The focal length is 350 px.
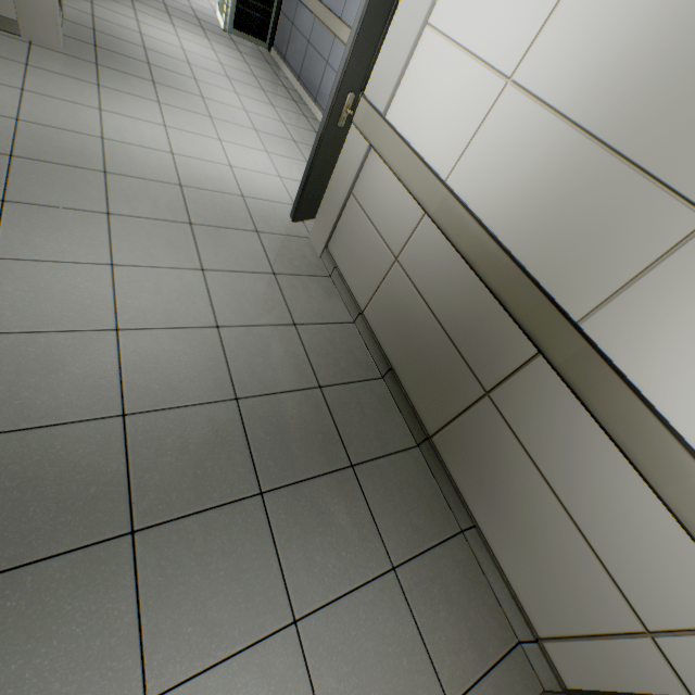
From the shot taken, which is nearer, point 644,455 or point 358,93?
point 644,455

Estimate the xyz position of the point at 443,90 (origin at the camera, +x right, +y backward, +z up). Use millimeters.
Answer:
(504, -1822, 1347)

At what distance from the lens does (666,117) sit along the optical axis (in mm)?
1111

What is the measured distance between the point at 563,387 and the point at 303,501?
1.25m

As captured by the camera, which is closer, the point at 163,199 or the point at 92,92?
the point at 163,199

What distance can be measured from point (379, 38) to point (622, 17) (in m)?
1.61

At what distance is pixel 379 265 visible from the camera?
7.71ft

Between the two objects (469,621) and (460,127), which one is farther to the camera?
(460,127)

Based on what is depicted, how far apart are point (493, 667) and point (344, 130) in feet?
11.1

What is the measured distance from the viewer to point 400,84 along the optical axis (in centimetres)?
208

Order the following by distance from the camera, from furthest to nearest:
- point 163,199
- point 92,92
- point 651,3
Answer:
point 92,92 → point 163,199 → point 651,3

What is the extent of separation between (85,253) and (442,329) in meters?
2.10

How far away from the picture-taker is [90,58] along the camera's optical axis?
139 inches

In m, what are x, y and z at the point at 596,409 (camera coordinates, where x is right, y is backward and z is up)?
(0.92, -1.28, -0.23)

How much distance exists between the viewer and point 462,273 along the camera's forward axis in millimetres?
1799

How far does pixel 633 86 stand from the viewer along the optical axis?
1174 mm

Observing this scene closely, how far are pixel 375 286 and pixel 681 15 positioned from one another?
168 centimetres

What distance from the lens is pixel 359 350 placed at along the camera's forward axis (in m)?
2.45

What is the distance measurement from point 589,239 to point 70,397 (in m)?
2.22

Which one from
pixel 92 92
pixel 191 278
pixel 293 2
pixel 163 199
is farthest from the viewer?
pixel 293 2

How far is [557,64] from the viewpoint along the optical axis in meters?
1.36

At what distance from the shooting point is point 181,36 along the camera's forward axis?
5.10m

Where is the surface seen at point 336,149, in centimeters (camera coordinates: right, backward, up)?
(-9, -278, 159)
